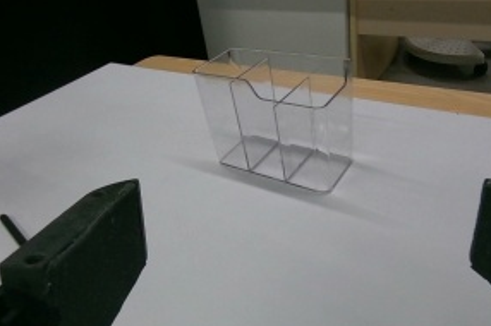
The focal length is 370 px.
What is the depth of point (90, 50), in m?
1.46
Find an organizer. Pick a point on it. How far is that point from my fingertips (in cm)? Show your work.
Where the fingertips would meet: pixel (303, 193), depth ≈ 11.2 cm
Organizer: pixel (280, 120), depth ≈ 30.2 cm
Forward = object depth - fingertip depth = 30.2 - 11.2 = 19.0 cm
Right of the fingertips ≈ -0.3 cm
Down from the fingertips ≈ -4.7 cm
Straight-line distance = sqrt(forward^2 + right^2 + down^2) = sqrt(19.0^2 + (-0.3)^2 + (-4.7)^2) = 19.6 cm
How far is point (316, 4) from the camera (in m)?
1.51
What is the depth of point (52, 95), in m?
0.61
